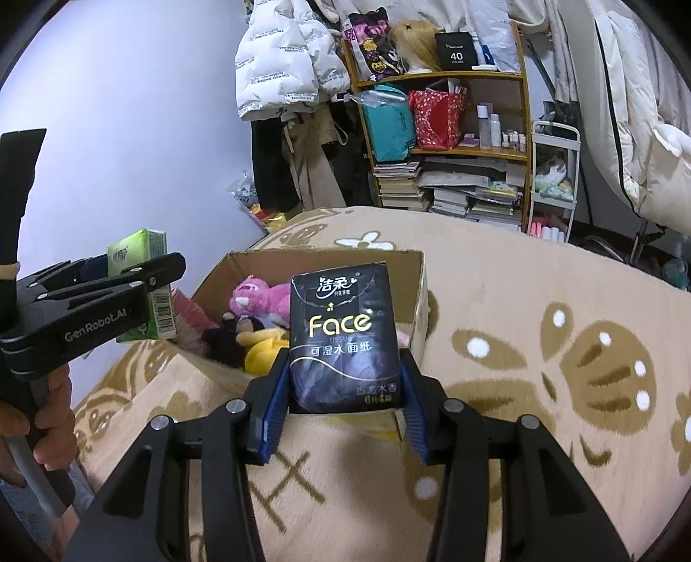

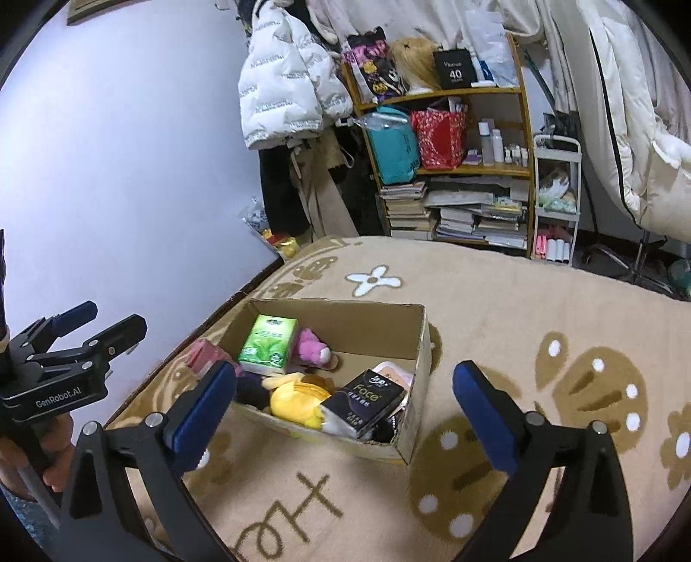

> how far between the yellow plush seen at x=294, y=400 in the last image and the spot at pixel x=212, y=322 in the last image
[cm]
~118.8 cm.
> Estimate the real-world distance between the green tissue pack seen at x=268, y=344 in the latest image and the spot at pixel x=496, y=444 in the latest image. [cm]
~26.9 cm.
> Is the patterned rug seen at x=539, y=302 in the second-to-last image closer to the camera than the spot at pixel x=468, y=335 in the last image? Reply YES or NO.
YES.
